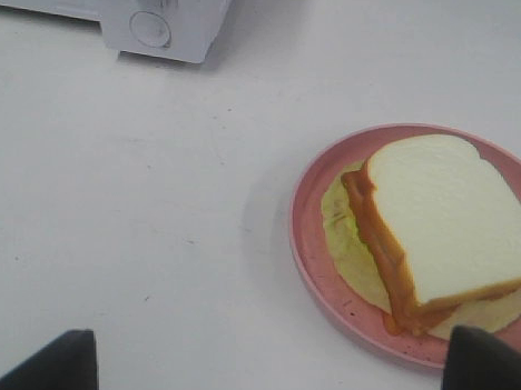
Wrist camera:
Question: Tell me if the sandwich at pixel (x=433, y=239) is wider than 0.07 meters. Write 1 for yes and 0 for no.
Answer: 1

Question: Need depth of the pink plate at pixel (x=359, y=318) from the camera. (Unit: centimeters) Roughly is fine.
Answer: 38

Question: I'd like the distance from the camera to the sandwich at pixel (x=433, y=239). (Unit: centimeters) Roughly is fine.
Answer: 37

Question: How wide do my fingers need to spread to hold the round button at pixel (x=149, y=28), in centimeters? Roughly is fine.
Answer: 3

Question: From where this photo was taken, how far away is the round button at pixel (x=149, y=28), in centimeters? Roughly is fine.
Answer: 48

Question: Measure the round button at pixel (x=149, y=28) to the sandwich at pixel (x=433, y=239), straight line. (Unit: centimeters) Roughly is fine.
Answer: 30

